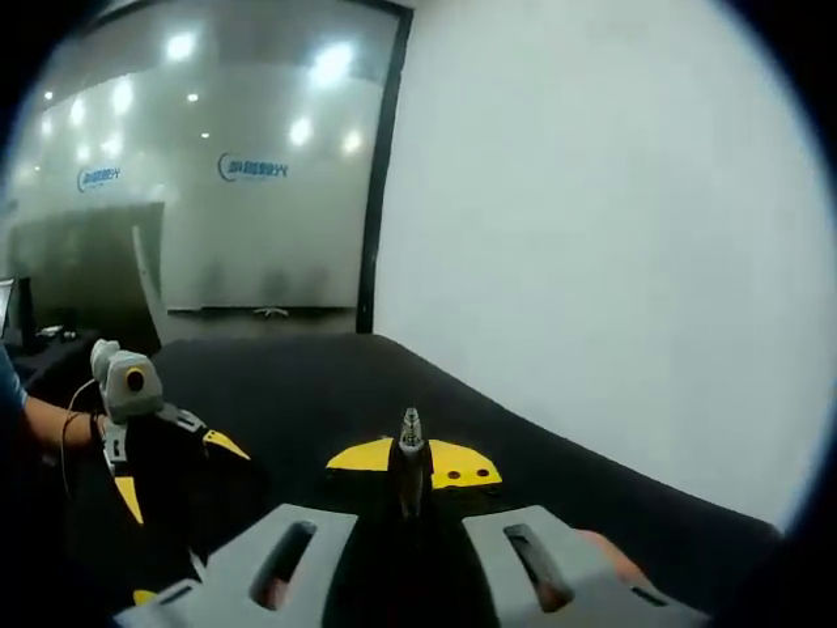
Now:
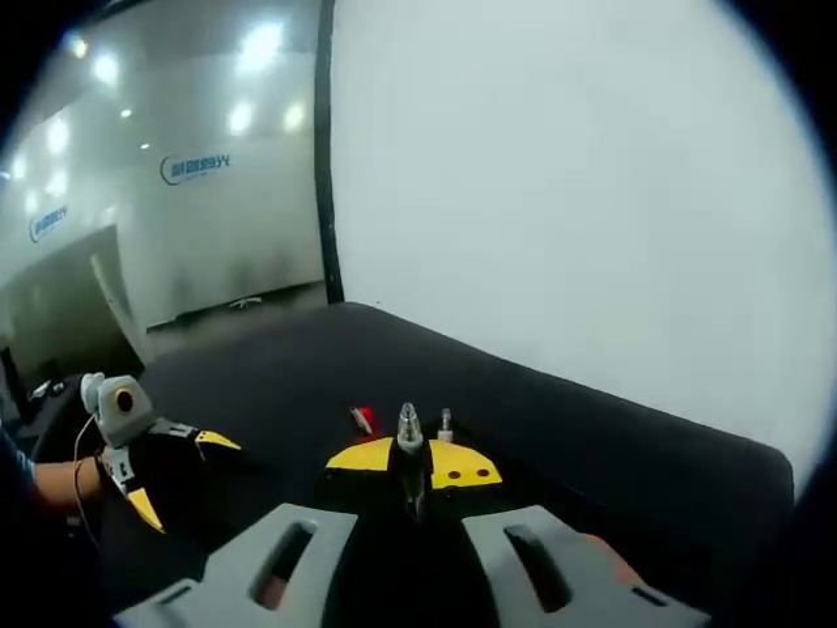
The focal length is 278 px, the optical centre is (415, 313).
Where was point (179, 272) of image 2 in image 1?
[214, 266]
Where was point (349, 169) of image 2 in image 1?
[399, 206]
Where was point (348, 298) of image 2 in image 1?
[376, 331]
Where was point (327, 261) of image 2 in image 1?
[363, 291]
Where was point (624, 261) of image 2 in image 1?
[647, 334]
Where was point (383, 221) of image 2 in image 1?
[423, 264]
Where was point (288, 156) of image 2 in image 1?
[342, 181]
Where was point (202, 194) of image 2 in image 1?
[252, 197]
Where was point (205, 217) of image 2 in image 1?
[252, 221]
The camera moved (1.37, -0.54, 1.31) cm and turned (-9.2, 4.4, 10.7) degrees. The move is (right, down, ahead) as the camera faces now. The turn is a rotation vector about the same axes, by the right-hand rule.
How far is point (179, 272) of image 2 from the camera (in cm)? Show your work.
Match in image 1: (214, 266)
Lens distortion: too large to triangulate
Depth by eye: about 62.5 cm
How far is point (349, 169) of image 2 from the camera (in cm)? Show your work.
Match in image 1: (399, 206)
Lens distortion: too large to triangulate
Depth by eye: about 73.6 cm
